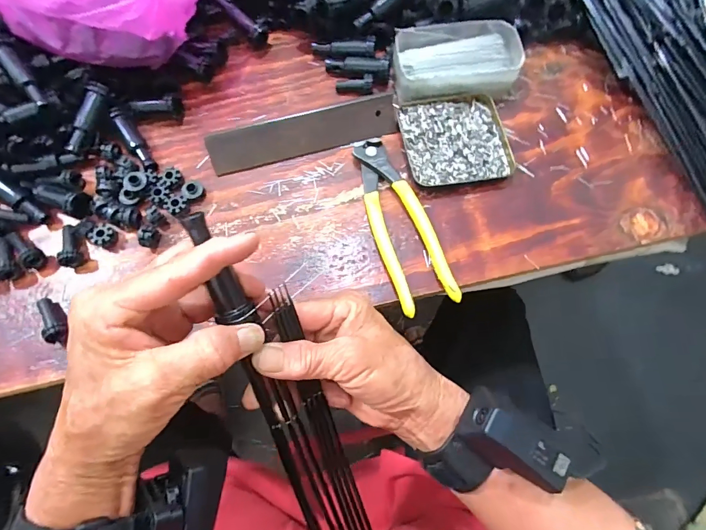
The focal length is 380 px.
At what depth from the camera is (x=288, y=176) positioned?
359mm

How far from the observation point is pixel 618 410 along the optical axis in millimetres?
966

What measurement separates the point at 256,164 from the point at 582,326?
1028mm

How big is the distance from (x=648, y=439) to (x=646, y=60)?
0.931 meters

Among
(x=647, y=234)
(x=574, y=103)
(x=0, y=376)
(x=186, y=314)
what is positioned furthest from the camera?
(x=574, y=103)

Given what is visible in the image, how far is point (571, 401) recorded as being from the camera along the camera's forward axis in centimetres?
104.1

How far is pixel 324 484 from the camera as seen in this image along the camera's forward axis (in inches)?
10.78

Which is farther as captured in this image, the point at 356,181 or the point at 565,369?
the point at 565,369

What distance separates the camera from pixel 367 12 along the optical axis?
387 millimetres

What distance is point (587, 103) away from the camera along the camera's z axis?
38.4cm

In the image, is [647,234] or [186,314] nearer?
[186,314]

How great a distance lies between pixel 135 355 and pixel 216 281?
5.4cm

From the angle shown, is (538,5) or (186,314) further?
(538,5)

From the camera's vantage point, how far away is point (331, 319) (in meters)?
0.257

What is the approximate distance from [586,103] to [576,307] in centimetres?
82.5

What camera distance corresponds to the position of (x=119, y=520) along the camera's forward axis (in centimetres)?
20.8

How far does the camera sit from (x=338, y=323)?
0.850 feet

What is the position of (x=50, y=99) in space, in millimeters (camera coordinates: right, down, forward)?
(-259, -141, 333)

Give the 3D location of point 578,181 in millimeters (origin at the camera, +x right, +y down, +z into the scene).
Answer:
(211, -78, 357)

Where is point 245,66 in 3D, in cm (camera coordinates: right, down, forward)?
(-11.2, -20.7, 40.4)

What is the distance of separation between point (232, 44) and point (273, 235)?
0.227 metres

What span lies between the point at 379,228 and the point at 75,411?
23.4cm

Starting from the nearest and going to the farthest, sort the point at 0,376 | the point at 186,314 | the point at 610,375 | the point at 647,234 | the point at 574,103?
the point at 186,314, the point at 0,376, the point at 647,234, the point at 574,103, the point at 610,375
